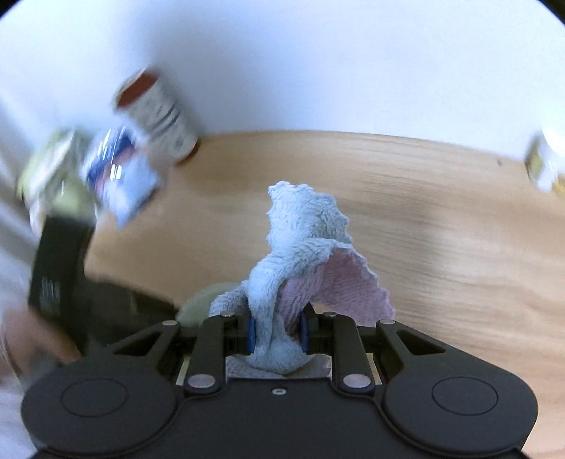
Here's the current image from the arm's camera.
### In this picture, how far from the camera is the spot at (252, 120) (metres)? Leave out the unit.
0.387

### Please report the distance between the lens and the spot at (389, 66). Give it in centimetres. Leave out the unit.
22.5

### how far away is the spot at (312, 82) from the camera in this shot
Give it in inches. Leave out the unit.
11.3

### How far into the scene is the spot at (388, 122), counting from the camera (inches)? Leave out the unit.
11.8

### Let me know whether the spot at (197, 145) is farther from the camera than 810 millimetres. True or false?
False.

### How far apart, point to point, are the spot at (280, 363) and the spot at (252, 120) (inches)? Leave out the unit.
14.7

